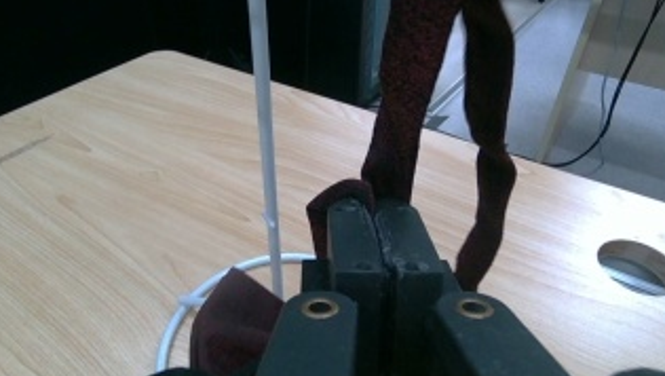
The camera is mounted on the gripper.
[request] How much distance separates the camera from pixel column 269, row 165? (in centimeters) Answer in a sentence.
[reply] The camera is separated from pixel column 269, row 165 by 18.3 centimeters.
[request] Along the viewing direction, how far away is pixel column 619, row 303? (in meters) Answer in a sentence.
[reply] The distance between the lens and pixel column 619, row 303 is 0.275 meters.
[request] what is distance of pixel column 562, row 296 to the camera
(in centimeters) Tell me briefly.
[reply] Pixel column 562, row 296 is at a depth of 27.9 centimeters.
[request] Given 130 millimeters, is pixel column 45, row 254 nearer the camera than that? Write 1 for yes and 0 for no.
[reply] 0
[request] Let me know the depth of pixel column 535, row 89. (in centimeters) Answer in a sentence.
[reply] Pixel column 535, row 89 has a depth from the camera of 198.5 centimeters.
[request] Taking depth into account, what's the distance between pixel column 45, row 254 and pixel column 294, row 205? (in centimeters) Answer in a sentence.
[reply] The segment joining pixel column 45, row 254 and pixel column 294, row 205 has a length of 17.3 centimeters.
